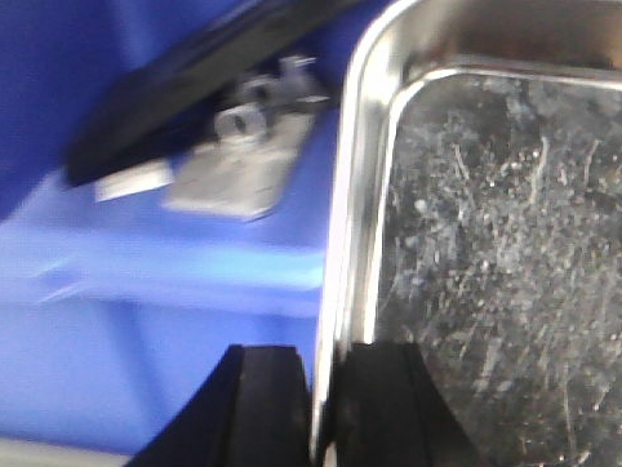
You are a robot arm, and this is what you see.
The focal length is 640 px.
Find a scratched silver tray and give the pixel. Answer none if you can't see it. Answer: (559, 253)
